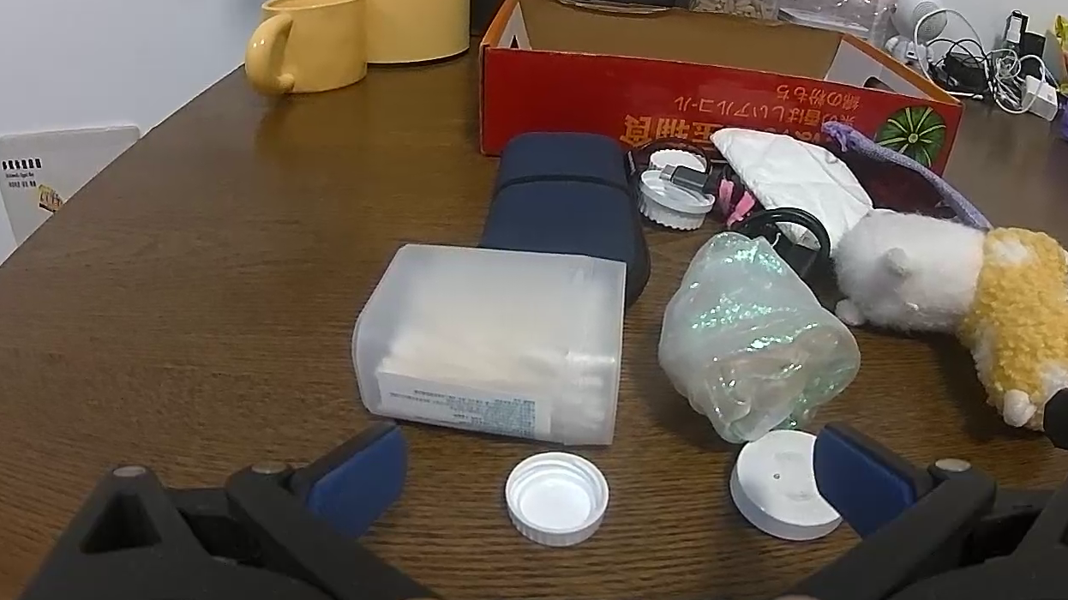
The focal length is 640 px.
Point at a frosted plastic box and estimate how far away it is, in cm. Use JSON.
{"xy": [470, 339], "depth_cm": 19.0}
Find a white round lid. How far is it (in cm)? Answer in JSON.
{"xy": [775, 493], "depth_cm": 18.5}
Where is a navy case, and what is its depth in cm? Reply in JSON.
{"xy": [561, 195], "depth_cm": 29.3}
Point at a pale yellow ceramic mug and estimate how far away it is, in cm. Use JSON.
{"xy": [308, 44], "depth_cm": 46.4}
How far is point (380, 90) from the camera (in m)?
0.502
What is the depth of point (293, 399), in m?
0.209
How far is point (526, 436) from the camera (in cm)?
19.7
